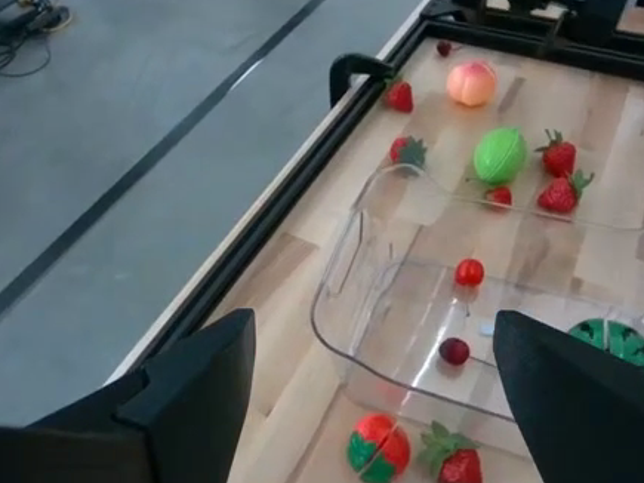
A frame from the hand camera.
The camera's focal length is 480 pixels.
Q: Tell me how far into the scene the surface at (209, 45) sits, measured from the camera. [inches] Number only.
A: 93.7
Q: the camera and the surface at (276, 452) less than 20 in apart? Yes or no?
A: Yes
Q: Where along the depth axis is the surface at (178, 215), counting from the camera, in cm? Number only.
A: 169.1
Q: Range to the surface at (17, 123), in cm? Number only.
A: 214.9
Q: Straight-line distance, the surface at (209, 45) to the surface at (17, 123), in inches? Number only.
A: 37.2
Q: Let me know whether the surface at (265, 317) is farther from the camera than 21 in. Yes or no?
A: No
